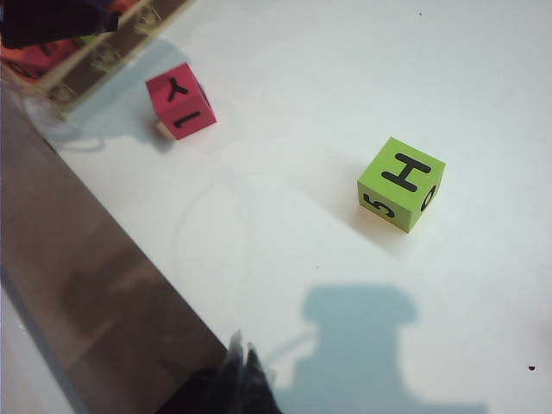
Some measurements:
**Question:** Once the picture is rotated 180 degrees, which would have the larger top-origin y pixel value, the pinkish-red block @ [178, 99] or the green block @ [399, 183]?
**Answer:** The pinkish-red block

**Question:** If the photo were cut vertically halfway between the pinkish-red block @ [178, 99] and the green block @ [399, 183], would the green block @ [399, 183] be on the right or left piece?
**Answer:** Right

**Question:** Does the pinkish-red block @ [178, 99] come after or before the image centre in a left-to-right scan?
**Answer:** Before

